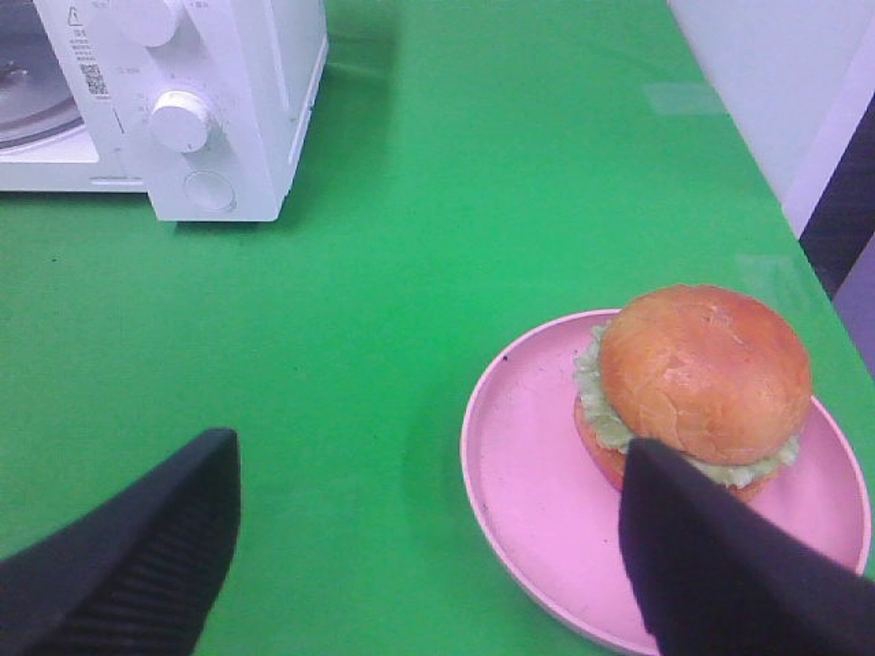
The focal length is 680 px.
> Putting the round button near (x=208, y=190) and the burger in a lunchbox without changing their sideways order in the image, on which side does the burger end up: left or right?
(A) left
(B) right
(B) right
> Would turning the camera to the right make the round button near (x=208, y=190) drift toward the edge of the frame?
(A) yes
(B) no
(A) yes
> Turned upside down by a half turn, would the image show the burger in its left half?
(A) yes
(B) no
(A) yes
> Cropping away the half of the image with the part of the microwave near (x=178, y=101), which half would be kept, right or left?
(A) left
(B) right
(B) right
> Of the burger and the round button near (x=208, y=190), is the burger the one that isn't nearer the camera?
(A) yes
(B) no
(B) no
